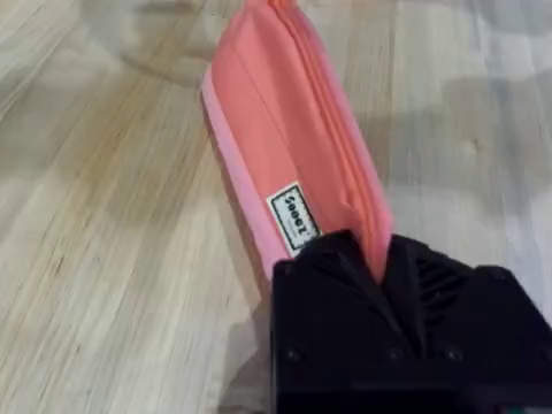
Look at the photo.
distance between the bag @ (290, 127) and the spot at pixel (135, 189) (inches):
4.7
straight-line distance the spot at pixel (158, 215) to the spot at pixel (278, 115) (inches):
4.1
more distant of the spot at pixel (353, 317) / the spot at pixel (278, 115):
spot at pixel (278, 115)
measured depth of the bag @ (290, 127) (inches):
8.3
the spot at pixel (135, 189) depth value (inches):
10.7
the spot at pixel (158, 215) depth (inches):
10.4
